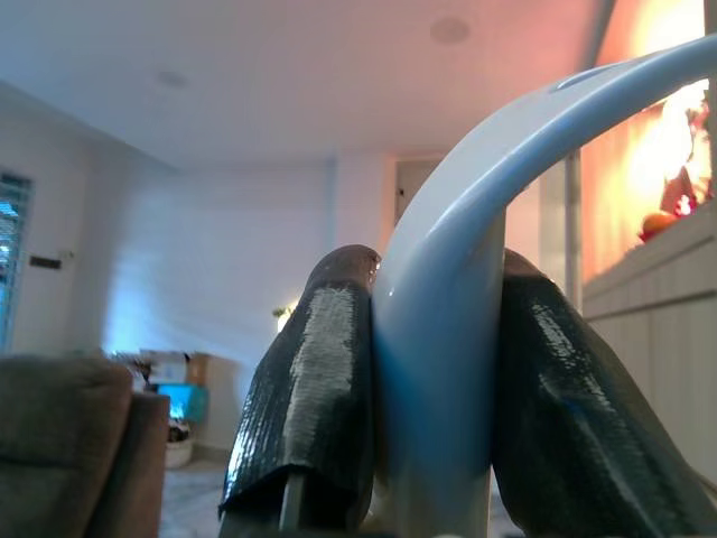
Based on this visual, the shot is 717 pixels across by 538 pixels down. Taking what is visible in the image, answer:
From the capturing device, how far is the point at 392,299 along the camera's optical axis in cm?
6.5

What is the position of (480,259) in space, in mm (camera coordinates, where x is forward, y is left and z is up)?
(62, -17, 0)

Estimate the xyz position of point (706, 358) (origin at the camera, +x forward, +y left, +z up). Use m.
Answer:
(0.772, -0.601, -0.163)

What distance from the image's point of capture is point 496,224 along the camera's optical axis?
63 mm

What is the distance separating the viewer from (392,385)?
2.63 inches

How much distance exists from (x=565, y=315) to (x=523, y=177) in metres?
0.021

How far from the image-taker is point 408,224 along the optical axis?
7.1 cm

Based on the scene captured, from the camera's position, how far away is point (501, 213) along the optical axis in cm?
6.3

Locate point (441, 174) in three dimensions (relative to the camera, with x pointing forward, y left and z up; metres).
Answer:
(0.075, -0.014, 0.015)

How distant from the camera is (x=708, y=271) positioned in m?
0.777

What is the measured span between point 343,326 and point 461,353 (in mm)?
17

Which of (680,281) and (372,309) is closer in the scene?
(372,309)

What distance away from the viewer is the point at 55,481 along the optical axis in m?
0.813

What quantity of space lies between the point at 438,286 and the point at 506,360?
0.054ft

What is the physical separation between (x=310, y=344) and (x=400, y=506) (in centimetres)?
3.3

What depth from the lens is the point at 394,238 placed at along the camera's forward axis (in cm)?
7.4

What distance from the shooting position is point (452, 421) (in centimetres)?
6.8
